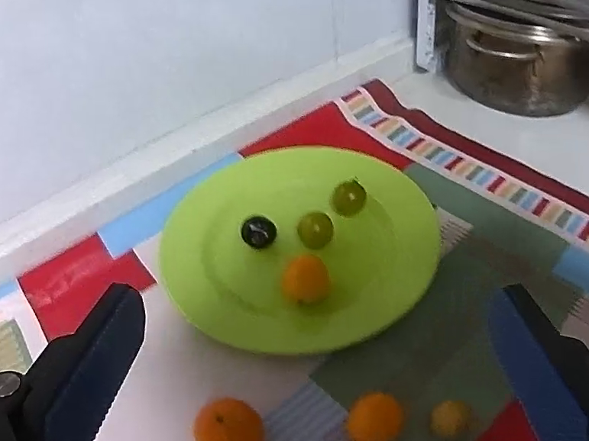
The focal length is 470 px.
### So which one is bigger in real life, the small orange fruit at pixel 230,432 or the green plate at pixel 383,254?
the green plate

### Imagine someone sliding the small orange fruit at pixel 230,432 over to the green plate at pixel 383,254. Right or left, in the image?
right

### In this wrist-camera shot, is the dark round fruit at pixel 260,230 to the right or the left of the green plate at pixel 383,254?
left

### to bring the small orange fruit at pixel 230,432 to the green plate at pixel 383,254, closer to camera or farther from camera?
farther

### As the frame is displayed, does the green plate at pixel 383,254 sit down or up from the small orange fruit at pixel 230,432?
up

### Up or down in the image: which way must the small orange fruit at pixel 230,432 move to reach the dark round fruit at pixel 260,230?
up

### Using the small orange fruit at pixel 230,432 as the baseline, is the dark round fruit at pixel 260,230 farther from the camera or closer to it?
farther

